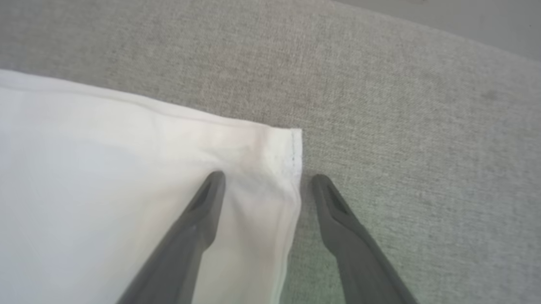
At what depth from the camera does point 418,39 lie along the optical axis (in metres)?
0.135

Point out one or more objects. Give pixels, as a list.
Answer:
- garment (94, 176)

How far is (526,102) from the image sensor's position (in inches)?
4.99

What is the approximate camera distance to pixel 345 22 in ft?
0.439

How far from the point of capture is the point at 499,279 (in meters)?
0.102

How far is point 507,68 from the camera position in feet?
0.443

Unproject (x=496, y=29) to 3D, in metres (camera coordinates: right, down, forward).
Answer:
(0.480, -0.261, 0.507)

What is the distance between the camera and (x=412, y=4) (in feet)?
1.634

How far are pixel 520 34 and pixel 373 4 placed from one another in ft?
1.100

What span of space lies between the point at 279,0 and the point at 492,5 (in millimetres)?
648

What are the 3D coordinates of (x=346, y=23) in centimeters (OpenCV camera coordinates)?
(4.2, -7.1, 13.3)

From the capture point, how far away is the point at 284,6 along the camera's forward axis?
13.3 centimetres

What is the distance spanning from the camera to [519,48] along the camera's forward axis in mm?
506
